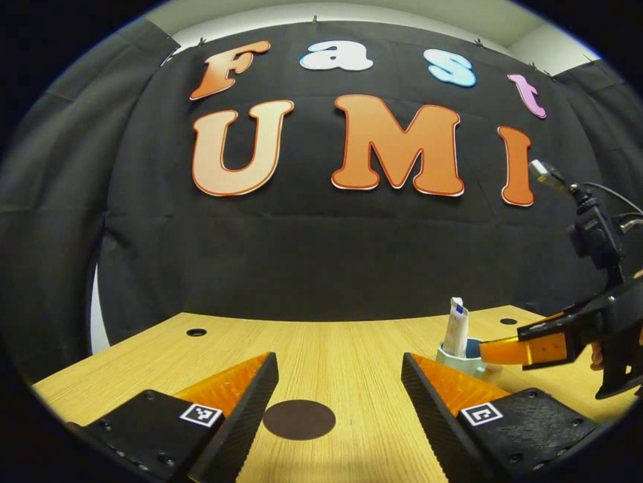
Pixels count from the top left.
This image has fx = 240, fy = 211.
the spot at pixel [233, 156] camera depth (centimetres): 59
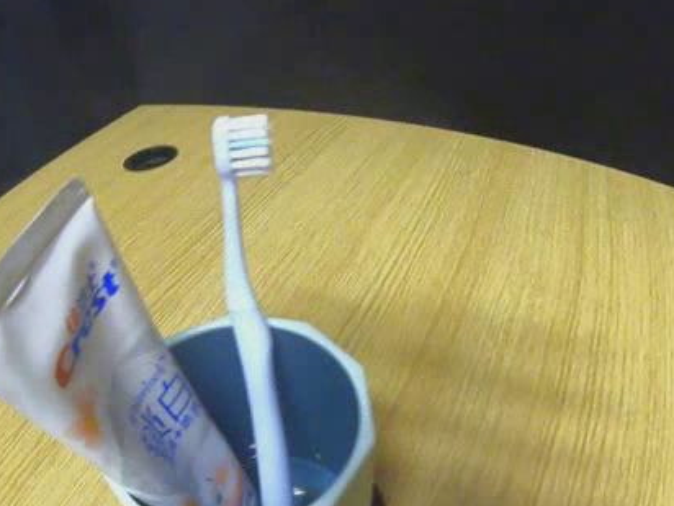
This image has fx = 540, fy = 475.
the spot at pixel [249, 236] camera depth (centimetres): 37
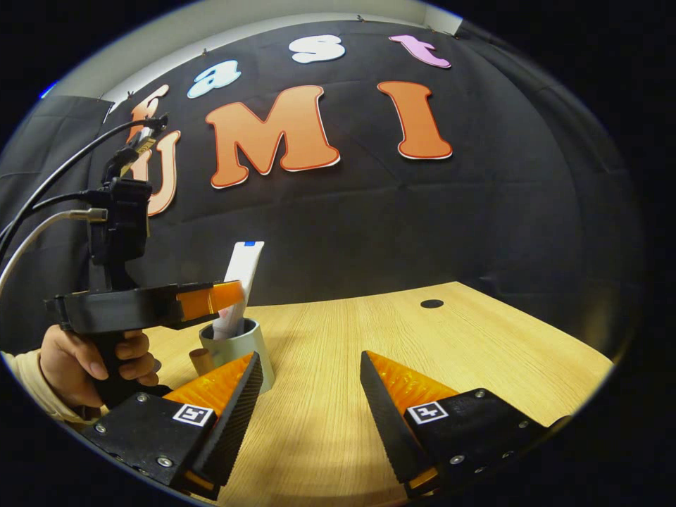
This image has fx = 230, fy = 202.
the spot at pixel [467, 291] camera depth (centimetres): 46
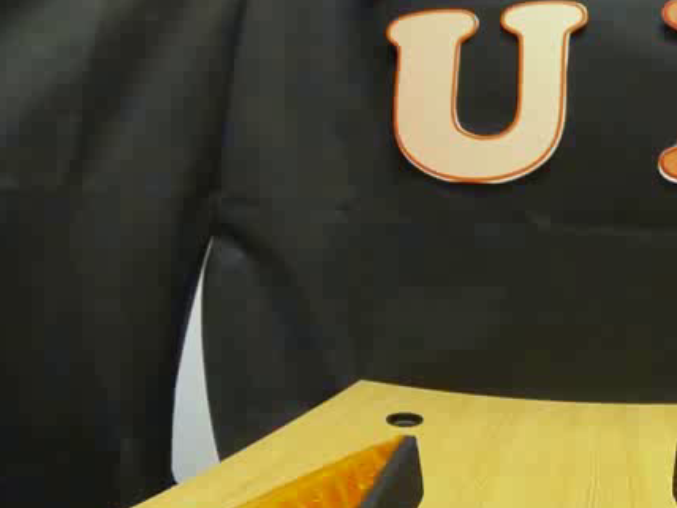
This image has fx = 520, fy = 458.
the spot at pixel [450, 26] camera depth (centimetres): 72
